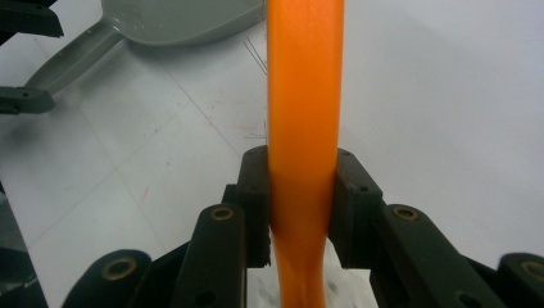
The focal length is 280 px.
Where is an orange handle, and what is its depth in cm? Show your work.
Location: (305, 116)
Edges: (267, 154), (336, 154)
Size in pixels = 336 - 267 = 69 px
Real size ≈ 2.2 cm
Distance = focal length × real size / size in pixels = 280 × 2.2 / 69 = 8.9 cm
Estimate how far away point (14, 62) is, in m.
0.315
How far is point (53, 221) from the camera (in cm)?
24.7
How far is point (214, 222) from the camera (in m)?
0.068
